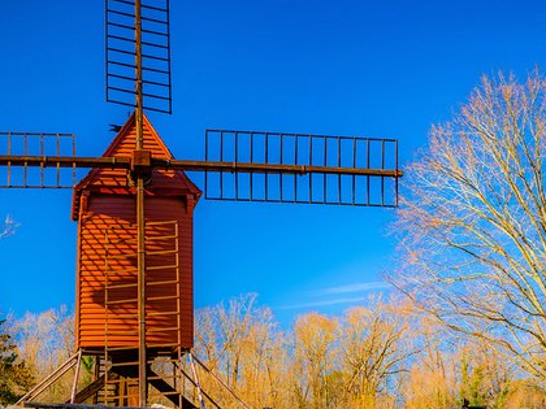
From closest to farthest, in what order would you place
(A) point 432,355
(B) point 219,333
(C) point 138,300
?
(C) point 138,300
(A) point 432,355
(B) point 219,333

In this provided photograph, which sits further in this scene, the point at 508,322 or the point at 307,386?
the point at 307,386

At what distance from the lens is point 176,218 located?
2349 cm

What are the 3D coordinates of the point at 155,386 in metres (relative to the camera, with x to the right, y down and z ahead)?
(-3.16, 4.90, 23.32)

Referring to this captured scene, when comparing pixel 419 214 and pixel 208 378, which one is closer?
pixel 419 214

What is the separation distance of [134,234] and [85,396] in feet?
14.8

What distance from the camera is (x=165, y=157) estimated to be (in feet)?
76.3

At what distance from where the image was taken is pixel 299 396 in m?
43.3

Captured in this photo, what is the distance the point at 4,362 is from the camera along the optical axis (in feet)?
109

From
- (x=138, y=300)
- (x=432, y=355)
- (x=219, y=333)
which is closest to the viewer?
(x=138, y=300)

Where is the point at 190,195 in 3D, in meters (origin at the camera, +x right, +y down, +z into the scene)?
(-2.24, -0.24, 23.59)

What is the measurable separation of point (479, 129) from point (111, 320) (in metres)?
11.0

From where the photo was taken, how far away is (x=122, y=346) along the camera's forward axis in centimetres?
2255

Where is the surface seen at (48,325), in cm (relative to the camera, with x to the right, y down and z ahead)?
(-1603, 866, 6226)

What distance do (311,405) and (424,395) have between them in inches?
329

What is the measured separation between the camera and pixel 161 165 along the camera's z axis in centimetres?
2277

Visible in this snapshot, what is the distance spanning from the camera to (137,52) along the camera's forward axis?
24328 mm

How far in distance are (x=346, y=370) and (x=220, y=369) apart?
7.66 m

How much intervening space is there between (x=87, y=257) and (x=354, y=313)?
23.2 metres

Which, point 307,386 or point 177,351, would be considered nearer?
point 177,351

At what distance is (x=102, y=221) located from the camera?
22899 mm

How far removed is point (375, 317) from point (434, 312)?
19.7 meters

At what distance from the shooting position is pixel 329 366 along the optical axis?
1754 inches
